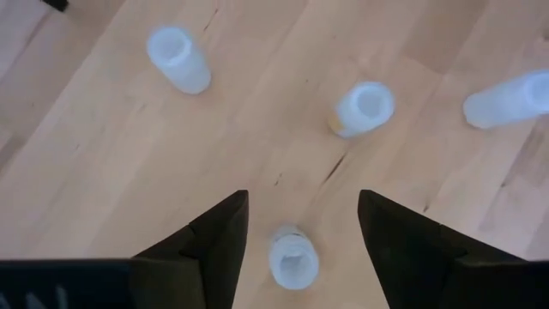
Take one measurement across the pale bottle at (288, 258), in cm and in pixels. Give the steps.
Physical span ≈ 3.3 cm
Endpoints: (268, 258), (318, 258)
Apparent span = 318 − 268 = 50 px
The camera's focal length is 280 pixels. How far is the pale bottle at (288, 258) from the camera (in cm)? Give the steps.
Depth = focal length × physical span / apparent span = 280 × 3.3 / 50 = 18.5 cm
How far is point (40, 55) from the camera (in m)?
0.239
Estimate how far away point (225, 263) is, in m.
0.084
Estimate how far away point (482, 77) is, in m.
0.254
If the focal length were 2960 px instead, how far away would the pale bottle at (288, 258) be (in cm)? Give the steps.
Depth = focal length × physical span / apparent span = 2960 × 3.3 / 50 = 195.4 cm
